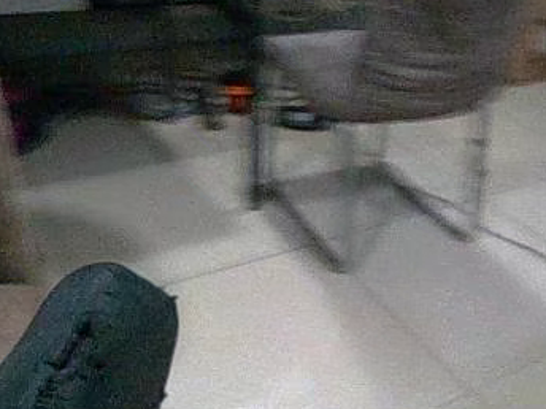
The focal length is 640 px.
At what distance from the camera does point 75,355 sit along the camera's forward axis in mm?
73

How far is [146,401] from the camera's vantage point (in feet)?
0.283

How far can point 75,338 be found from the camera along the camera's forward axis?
7.5 centimetres

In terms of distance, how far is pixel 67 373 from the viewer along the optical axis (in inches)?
2.80

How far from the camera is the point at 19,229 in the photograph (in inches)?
31.79

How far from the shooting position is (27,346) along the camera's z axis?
7.6cm

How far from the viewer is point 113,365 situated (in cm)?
7.7

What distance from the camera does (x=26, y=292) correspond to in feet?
2.732

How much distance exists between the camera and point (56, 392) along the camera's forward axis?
0.225 feet
